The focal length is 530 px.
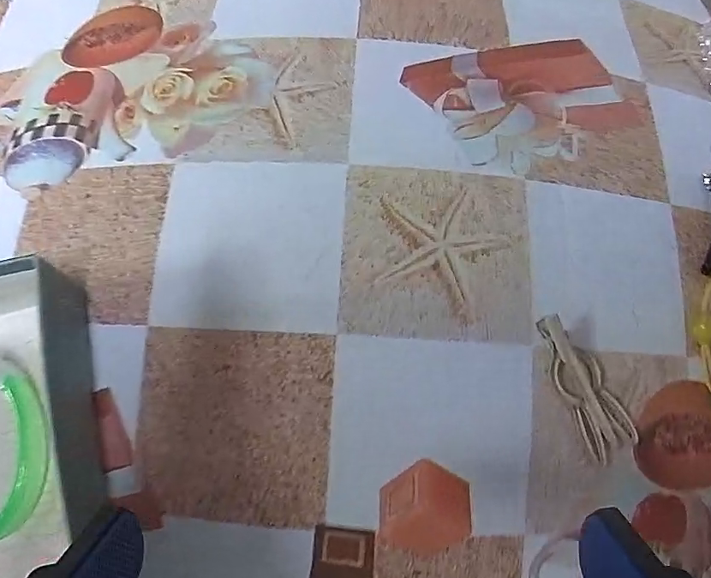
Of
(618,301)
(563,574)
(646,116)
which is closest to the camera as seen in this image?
(563,574)

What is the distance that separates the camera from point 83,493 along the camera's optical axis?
0.463 feet

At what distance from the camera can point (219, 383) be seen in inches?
6.71

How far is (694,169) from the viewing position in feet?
0.647

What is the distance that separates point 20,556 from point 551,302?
0.707 feet

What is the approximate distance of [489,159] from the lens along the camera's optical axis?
19.5 cm

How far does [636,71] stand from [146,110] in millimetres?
220

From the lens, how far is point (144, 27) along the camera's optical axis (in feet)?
0.706

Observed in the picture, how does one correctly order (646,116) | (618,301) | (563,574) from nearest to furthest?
1. (563,574)
2. (618,301)
3. (646,116)

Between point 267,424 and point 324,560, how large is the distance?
0.159 feet

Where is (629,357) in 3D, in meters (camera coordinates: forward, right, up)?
(0.174, 0.100, -0.022)

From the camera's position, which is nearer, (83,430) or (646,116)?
(83,430)

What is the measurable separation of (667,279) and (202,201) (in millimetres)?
180

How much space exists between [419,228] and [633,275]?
8.4 centimetres

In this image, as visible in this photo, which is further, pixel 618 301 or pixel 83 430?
pixel 618 301

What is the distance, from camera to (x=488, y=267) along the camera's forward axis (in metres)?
0.182

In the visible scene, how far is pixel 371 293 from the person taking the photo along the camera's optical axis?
0.179 meters

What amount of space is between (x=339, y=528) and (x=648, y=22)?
0.279m

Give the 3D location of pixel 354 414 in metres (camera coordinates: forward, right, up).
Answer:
(0.168, 0.000, -0.040)

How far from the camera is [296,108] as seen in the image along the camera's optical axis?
0.200 metres

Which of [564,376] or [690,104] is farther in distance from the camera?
[690,104]

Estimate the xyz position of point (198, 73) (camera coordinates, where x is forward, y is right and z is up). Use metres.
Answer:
(0.206, -0.066, 0.093)

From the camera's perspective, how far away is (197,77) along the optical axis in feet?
0.674
